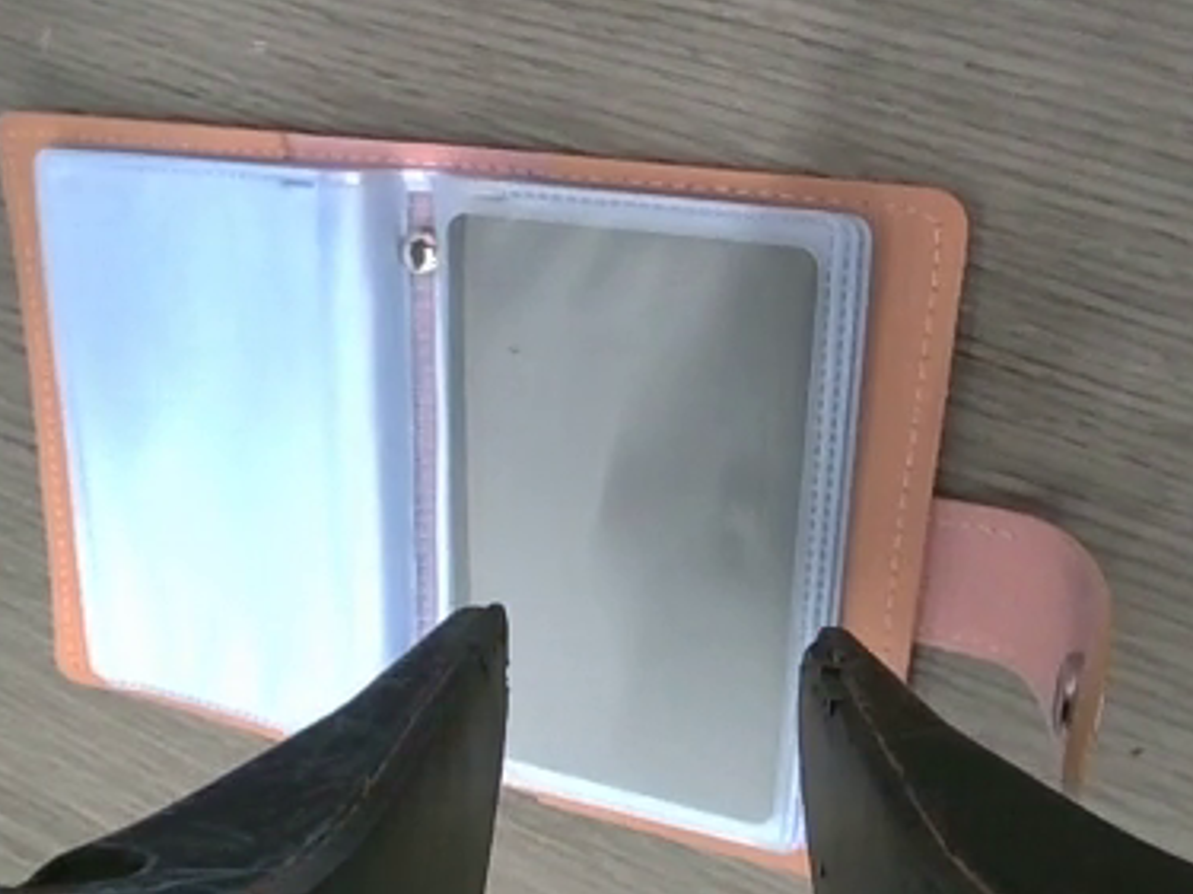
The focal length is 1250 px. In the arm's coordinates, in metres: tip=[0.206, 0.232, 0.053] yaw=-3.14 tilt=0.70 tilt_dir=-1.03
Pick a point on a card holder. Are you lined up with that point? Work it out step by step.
Card holder: at (364, 386)
Where the gripper would land, going straight down: (737, 566)
Offset right in the picture: about -0.061 m
Offset up in the picture: about 0.021 m
Picture right, in the arm's axes = (cos(yaw), sin(yaw)) = (cos(-3.14), sin(-3.14)) = (-1.000, -0.002)
Picture up, in the arm's axes = (-sin(yaw), cos(yaw)) = (0.002, -1.000)
Move = offset right * picture right + offset up * picture up = -0.061 * (-1.000, -0.002) + 0.021 * (0.002, -1.000) = (0.061, -0.021) m
Goal = tip + move = (0.206, 0.232) + (0.061, -0.021) = (0.267, 0.211) m
Length of the move = sqrt(0.061^2 + (-0.021)^2) = 0.065 m
Lined up (within 0.02 m)? 0.065 >= 0.02, so no
